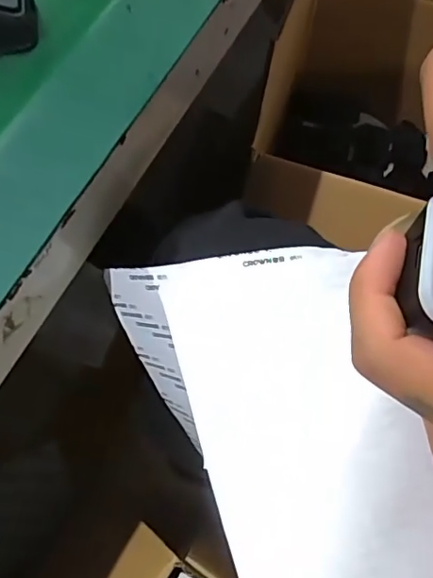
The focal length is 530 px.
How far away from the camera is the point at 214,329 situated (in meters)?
0.26

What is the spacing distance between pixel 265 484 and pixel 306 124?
85.8 cm

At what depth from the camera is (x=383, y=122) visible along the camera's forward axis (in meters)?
0.99

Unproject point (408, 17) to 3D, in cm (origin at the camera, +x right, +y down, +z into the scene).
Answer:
(29.9, -42.1, 80.9)

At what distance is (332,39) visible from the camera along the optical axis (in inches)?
33.74

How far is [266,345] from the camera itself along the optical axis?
0.26 meters

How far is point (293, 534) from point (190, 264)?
135 mm

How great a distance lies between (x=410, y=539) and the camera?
0.805 feet

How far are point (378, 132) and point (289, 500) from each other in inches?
34.66

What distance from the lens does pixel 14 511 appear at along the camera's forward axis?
899 millimetres

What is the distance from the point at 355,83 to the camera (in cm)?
93.6

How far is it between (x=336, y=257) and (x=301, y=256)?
23mm

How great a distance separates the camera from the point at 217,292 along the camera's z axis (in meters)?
0.27

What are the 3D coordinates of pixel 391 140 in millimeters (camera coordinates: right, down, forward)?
(333, -280, 985)

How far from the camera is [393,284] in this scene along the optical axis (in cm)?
16.0

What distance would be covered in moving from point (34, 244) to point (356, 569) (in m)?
0.21

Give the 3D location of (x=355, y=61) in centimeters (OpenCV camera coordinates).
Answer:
(23.9, -38.8, 89.6)

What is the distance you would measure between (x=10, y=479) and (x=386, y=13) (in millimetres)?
984
